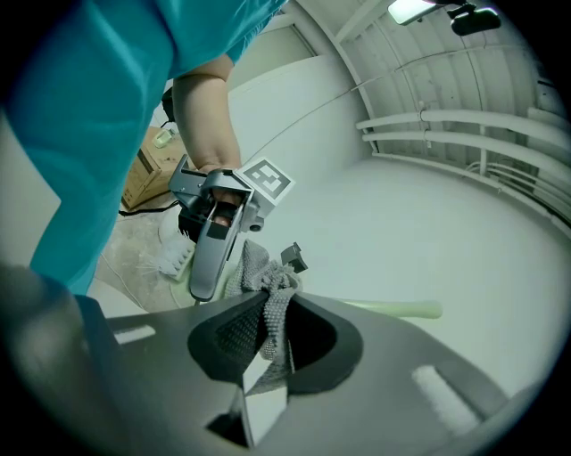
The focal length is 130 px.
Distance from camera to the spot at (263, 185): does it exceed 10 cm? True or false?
true

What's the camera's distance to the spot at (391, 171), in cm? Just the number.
112.9

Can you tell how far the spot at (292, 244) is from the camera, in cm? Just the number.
104.7

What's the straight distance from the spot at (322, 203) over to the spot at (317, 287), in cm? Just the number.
84.1

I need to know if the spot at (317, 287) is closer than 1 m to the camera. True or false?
true

